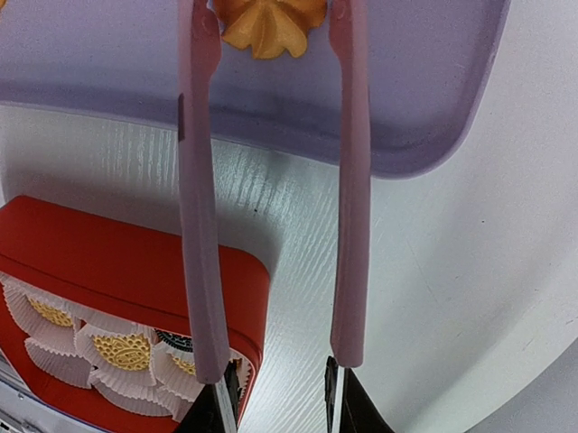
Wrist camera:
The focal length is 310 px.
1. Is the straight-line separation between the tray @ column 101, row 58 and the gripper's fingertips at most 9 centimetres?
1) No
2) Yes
1
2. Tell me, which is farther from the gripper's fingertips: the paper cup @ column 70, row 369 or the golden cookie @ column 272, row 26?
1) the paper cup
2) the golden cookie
1
